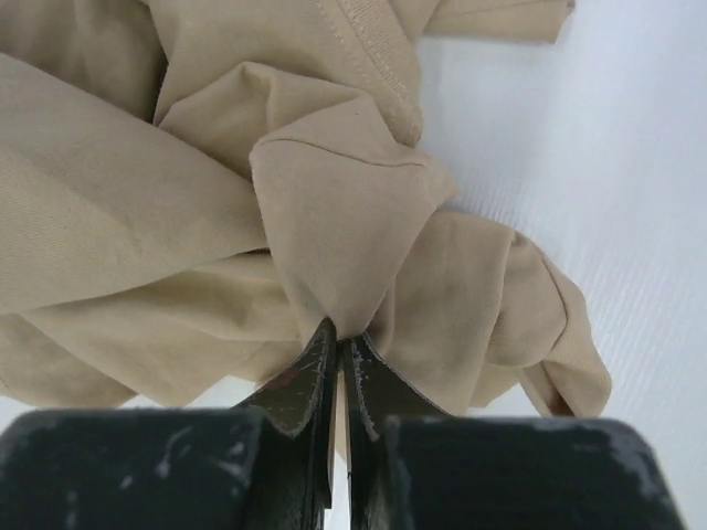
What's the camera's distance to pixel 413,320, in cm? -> It's about 16.1 centimeters away.
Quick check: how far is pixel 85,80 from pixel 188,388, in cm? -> Best guess: 12.7 centimeters.
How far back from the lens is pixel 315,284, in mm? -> Approximately 130 millimeters.
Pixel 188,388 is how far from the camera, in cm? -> Looks like 18.1 centimeters.
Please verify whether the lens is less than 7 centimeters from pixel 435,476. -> Yes
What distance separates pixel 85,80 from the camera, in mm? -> Close to 161 millimeters.
